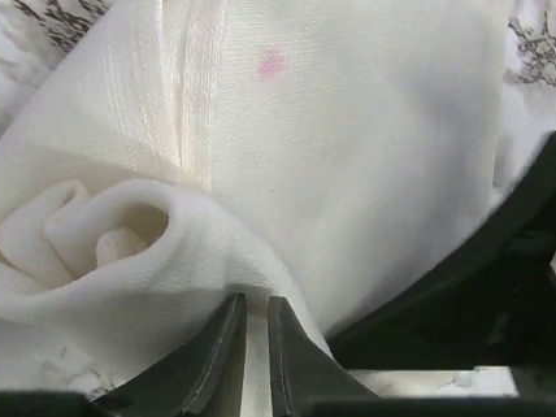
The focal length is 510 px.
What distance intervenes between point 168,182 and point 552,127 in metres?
0.214

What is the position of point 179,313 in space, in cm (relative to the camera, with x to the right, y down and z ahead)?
(-2.7, 2.9, 13.9)

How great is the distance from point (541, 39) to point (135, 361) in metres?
0.220

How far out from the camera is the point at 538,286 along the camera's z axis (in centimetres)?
18.4

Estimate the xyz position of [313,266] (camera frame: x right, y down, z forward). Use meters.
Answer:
(0.013, 0.022, 0.193)

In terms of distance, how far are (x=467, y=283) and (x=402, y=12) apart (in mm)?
99

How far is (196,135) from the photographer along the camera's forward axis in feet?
0.483

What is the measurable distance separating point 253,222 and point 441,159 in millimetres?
93

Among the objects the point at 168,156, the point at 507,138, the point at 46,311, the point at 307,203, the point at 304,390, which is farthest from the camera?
the point at 507,138

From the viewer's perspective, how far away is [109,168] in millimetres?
131

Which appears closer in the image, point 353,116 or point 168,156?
point 168,156

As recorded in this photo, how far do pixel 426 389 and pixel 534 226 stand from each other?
13.5 centimetres

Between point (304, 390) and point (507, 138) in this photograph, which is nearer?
point (304, 390)

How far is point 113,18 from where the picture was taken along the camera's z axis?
0.123 metres

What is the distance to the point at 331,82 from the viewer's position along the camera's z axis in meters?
0.174

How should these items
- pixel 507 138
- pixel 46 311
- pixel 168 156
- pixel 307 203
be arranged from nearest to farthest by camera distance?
1. pixel 46 311
2. pixel 168 156
3. pixel 307 203
4. pixel 507 138

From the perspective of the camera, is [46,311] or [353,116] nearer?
[46,311]

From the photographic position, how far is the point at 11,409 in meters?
0.032

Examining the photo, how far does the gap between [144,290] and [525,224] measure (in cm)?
12.4

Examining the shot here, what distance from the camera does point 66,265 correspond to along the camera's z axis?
128 millimetres

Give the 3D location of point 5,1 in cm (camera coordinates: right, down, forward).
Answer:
(-6.0, -4.5, 11.4)

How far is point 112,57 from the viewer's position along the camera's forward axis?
124 mm

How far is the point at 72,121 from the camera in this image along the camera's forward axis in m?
0.122
